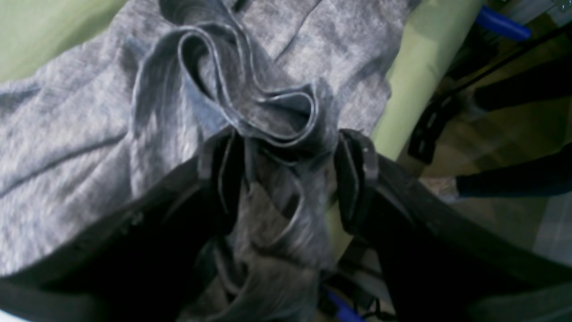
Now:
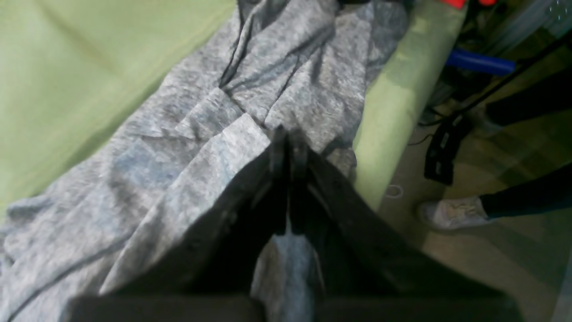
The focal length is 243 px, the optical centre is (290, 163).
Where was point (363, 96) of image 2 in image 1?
[403, 25]
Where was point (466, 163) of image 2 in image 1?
[447, 145]
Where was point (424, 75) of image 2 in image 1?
[463, 16]
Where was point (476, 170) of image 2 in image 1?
[455, 152]
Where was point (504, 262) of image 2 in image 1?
hidden
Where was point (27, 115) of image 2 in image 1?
out of view
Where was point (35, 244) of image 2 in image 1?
[21, 132]
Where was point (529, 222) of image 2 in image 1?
[494, 204]
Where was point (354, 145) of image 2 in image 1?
[389, 75]
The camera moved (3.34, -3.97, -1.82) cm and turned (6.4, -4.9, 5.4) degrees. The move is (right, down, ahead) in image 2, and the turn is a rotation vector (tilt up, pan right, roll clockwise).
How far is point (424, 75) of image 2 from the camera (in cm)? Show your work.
Match in image 1: (463, 16)
Lens distortion: small
Corrected for the turn = (463, 16) rotated by (-6.4, 4.9, -5.4) degrees = (470, 27)
Disparity in y = 27 - 75 = -48 px
Pixels from centre = 27 - 163 = -136 px
Depth = (focal length * move down - pixels from centre * move ahead) / disparity = (243 * (-3.97) - (-136) * (-1.82)) / (-48) = (-964.71 - 247.52) / (-48) = -1212.23 / (-48) = 25.3 cm
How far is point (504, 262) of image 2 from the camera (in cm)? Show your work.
Match in image 1: hidden, so can't triangulate
Depth by eye: about 101.1 cm
